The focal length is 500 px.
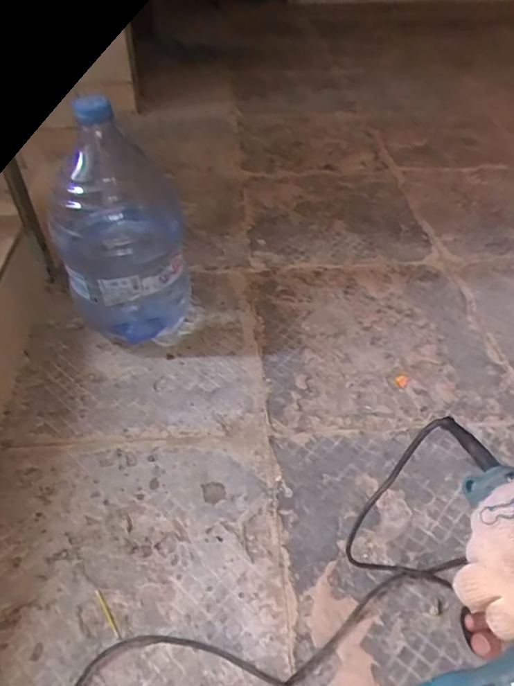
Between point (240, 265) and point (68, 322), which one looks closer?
point (68, 322)

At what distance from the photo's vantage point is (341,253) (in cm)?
133.7

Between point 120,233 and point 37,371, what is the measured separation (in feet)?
1.08

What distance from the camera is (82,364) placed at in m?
1.03

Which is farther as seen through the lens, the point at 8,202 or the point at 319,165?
the point at 319,165

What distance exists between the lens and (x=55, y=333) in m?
1.08

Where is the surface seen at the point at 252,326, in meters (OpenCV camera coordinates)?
(-0.010, -0.037, 1.127)

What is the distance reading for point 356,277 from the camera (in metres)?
1.26

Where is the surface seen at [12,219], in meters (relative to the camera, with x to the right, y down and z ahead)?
(-0.499, -0.253, 1.019)

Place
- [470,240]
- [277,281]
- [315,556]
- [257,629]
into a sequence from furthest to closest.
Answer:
[470,240] → [277,281] → [315,556] → [257,629]

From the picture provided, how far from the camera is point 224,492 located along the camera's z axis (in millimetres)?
830

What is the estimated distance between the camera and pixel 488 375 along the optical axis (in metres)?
1.02

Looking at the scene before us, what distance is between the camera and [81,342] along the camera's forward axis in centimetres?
108.1

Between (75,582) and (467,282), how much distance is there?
1.07 m

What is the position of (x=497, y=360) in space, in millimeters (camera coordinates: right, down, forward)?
(506, 37, 1051)

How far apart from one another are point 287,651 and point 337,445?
1.108 ft

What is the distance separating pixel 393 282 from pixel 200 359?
53.3 centimetres

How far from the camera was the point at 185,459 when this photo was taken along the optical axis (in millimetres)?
875

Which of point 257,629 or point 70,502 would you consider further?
point 70,502

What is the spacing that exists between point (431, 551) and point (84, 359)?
741mm

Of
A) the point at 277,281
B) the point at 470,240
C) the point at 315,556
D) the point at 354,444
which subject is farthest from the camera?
the point at 470,240

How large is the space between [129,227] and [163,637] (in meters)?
0.69

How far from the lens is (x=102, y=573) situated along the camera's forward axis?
29.09 inches
